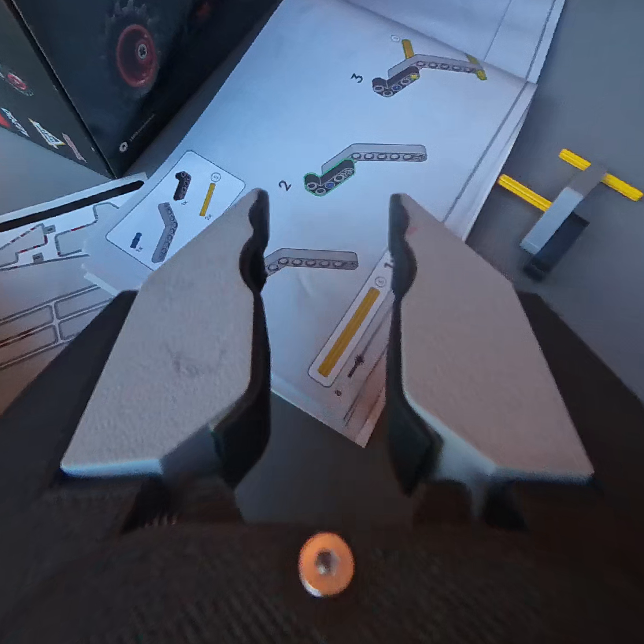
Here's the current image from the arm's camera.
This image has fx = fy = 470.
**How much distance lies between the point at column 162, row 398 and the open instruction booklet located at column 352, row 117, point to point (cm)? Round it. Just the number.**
16

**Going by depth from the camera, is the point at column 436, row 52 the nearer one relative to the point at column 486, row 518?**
no

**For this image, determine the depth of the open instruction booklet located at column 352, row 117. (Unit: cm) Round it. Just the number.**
20

